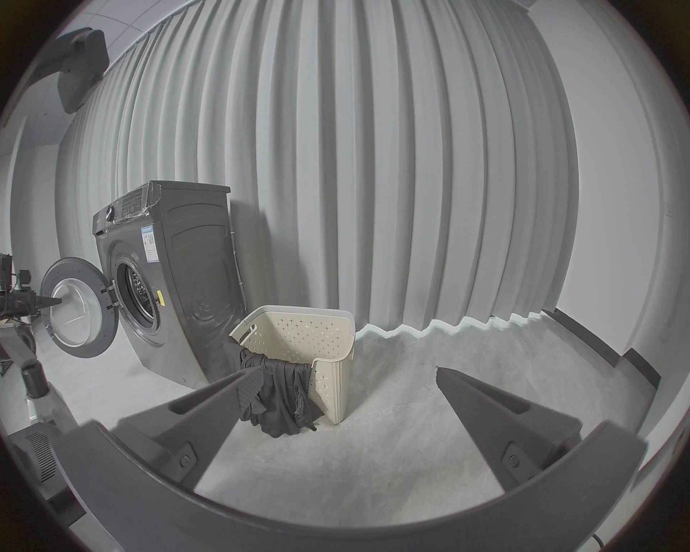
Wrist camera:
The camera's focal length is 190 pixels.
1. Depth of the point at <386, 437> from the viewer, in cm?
50.0 centimeters
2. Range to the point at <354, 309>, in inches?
39.8 inches
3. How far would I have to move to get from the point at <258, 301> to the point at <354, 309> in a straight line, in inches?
22.1 inches
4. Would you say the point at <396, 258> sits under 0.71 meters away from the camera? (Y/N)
N
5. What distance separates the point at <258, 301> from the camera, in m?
1.030 meters
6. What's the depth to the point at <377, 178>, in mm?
841 millimeters
